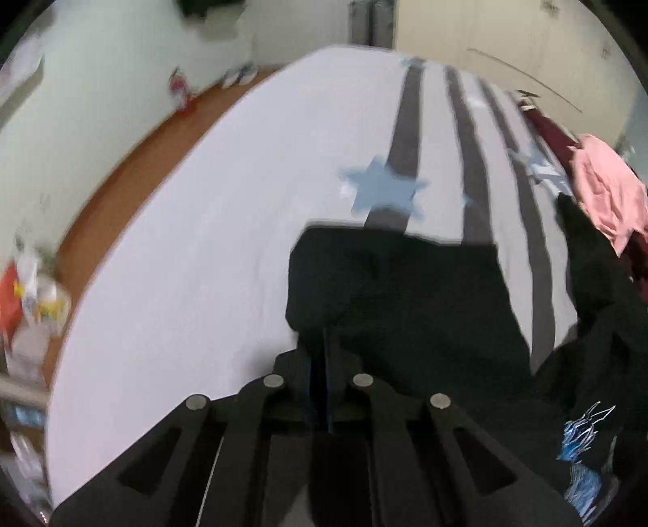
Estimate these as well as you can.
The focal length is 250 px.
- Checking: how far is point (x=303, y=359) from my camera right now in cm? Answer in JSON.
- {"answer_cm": 9.8}
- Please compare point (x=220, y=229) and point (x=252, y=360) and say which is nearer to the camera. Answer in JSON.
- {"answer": "point (x=252, y=360)"}
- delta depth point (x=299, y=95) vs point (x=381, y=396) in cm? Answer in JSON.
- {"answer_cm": 31.3}
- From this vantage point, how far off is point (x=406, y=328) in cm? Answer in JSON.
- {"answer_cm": 17.6}
